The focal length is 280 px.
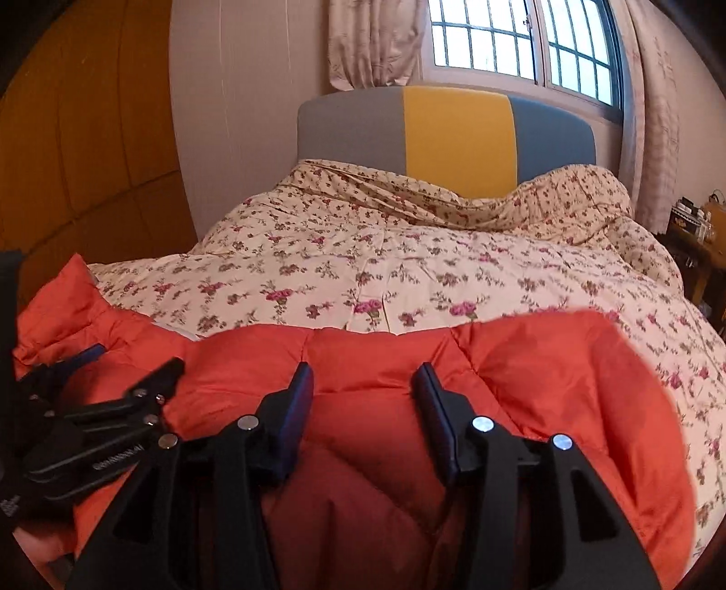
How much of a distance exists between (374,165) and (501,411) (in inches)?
34.33

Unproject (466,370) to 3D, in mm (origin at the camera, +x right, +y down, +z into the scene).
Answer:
(48, 30, 120)

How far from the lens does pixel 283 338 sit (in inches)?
5.46

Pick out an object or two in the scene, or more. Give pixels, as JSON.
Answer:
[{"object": "barred window", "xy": [521, 41]}]

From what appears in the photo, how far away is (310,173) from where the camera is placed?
0.844 m

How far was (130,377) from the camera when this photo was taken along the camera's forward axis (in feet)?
0.397

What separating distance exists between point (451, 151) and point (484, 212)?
0.232 metres

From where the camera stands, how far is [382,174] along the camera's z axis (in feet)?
2.602

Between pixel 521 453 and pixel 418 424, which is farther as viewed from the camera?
pixel 418 424

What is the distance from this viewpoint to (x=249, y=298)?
0.296 m

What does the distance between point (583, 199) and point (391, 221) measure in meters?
0.688

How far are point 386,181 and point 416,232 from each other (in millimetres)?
344

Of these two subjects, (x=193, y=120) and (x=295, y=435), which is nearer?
(x=295, y=435)

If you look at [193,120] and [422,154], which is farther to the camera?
[193,120]

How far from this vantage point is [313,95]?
973 mm

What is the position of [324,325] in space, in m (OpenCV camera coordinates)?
(-0.036, 0.020, 0.261)

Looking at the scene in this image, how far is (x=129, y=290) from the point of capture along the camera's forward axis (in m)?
0.332

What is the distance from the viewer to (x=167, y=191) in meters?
1.212
